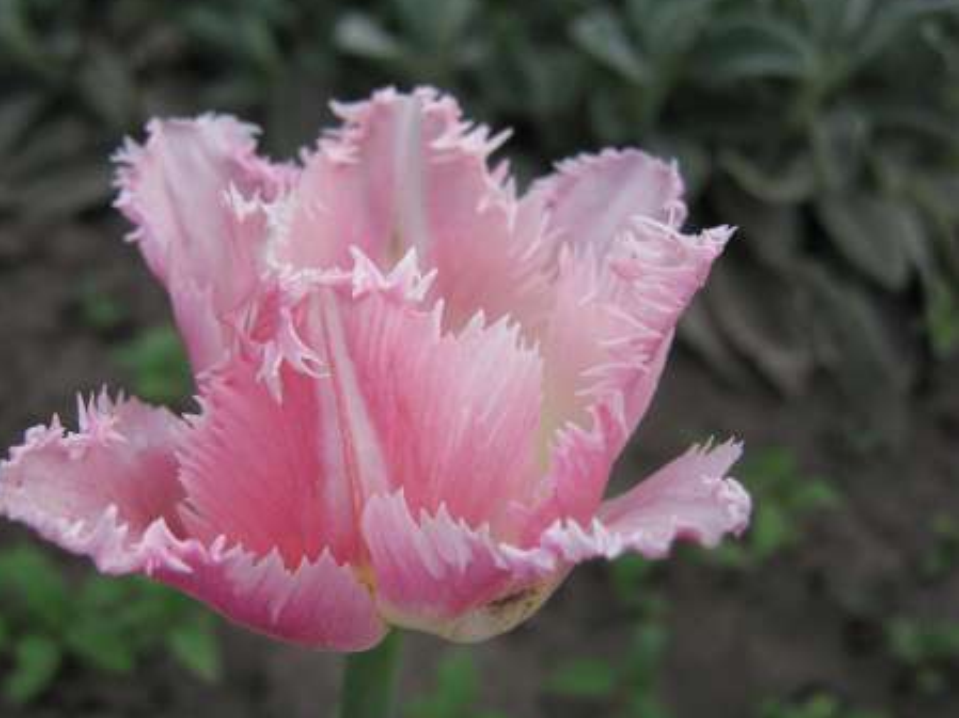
Report the depth value at the pink tulip. Measure in millimeters.
The pink tulip appears at a camera distance of 265 mm.

Quick check: how far is the pink tulip at (389, 379) from the outer petal at (146, 533)? Measure in millimeters.
Going straight from the pink tulip at (389, 379) to the outer petal at (146, 533) covers 34 mm.

camera to the outer petal at (146, 533) distance pls
Measure in millimeters.
The depth of the outer petal at (146, 533) is 257 mm.

Point (513, 268) — depth? Measure in millimeters.
In camera coordinates, point (513, 268) has a depth of 286 mm.

Is distance camera to point (43, 503) smaller than 500 mm?
yes

